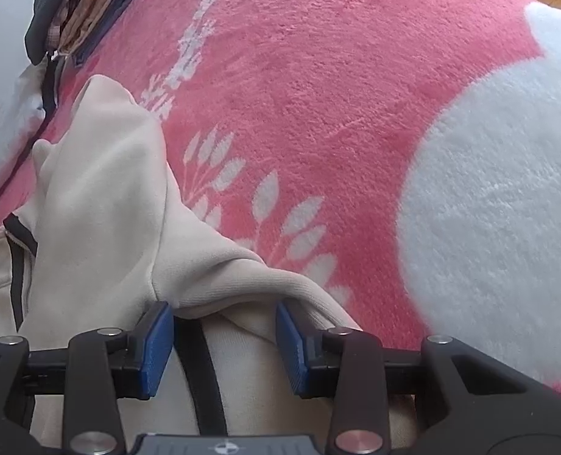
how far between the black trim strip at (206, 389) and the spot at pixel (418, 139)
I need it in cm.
11.2 centimeters

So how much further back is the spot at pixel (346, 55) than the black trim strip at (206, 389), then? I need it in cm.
3.7 centimeters

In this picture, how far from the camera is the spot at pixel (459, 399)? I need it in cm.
6.8 centimeters

